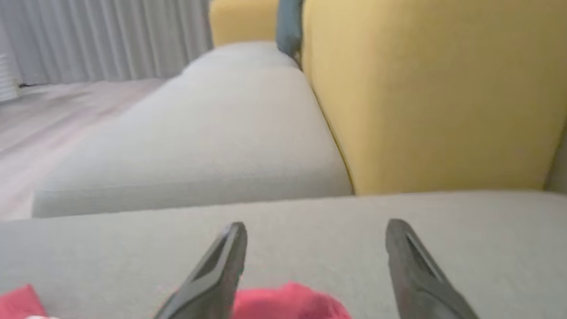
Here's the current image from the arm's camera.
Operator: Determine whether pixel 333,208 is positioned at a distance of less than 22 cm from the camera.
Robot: No.
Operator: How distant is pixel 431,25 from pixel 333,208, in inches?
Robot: 10.7
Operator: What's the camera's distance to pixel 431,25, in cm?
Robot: 45.6
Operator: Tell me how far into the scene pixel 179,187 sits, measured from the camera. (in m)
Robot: 0.593
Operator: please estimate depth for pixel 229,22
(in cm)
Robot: 276.1
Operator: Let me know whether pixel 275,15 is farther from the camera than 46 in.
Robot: Yes.
